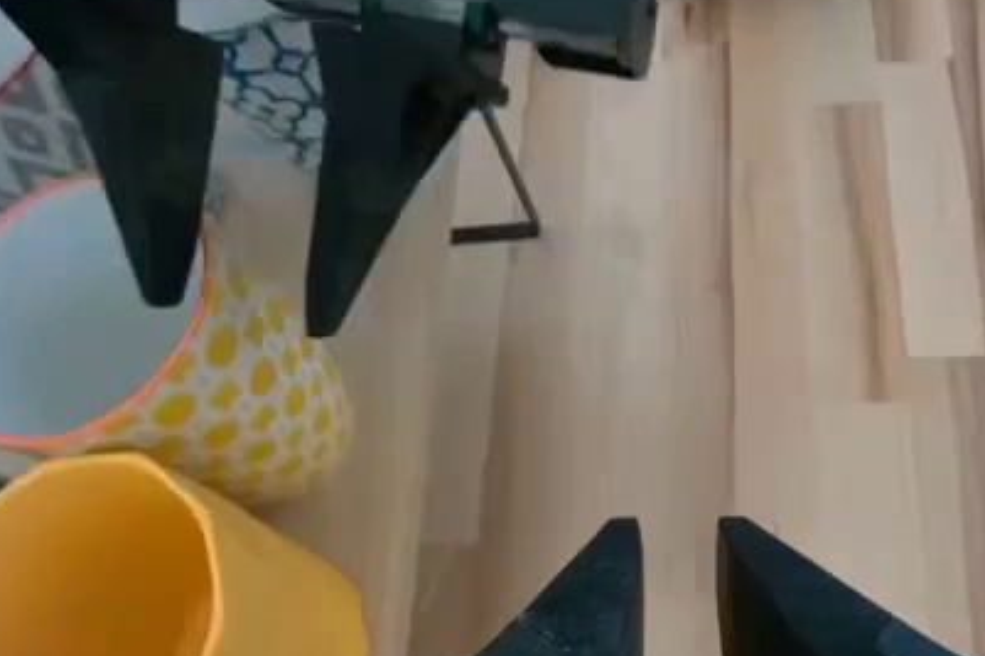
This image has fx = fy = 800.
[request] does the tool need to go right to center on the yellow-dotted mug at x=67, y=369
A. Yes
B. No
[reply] B
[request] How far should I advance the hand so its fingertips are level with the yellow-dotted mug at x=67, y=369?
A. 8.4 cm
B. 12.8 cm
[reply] B
